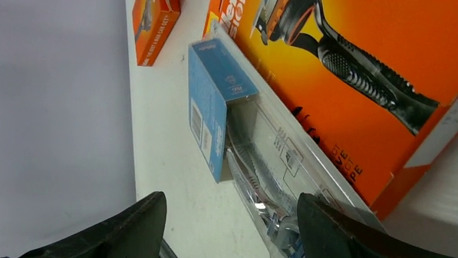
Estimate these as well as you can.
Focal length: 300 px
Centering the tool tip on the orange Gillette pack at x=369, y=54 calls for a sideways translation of 5.6 centimetres right.
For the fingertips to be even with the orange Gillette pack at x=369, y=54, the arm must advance 2.2 centimetres.
